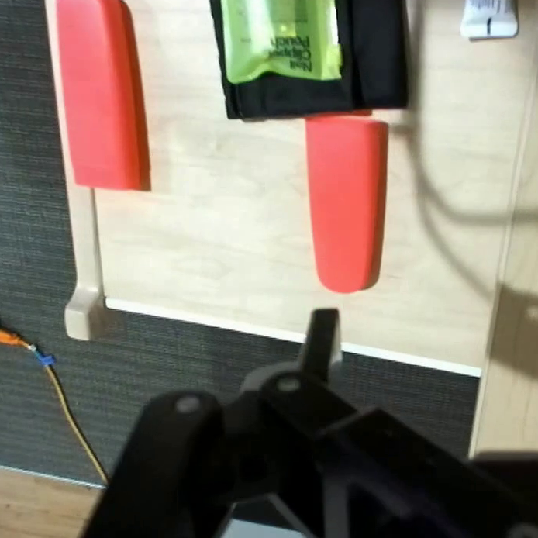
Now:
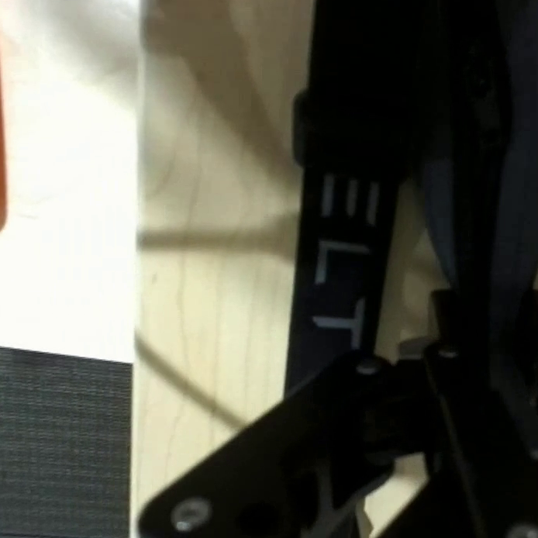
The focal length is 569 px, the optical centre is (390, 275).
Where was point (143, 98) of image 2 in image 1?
[509, 233]
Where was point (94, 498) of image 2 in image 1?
hidden
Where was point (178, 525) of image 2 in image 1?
on the gripper
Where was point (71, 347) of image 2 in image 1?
[407, 358]
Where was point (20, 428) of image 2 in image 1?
hidden
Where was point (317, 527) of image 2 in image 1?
on the gripper
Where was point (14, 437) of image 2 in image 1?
hidden
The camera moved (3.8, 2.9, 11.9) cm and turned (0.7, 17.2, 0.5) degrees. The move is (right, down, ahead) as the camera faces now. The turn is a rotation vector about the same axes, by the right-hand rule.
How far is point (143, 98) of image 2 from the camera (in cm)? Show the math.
In image 1: (509, 233)
Lens distortion: small
With the camera's turn undone = (509, 233) rotated by (-0.7, -17.2, -0.5) degrees = (336, 240)
Disparity in x = 336 - 143 = 193 px
Pixels from centre = 336 - 390 = -54 px
Depth = (focal length * move right - pixels from centre * move ahead) / disparity = (569 * 3.8 - (-54) * 11.9) / 193 = (2162.2 - (-642.6)) / 193 = 2804.8 / 193 = 14.5 cm
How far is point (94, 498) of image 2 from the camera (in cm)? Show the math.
In image 1: hidden, so can't triangulate
Depth ≈ 111.9 cm
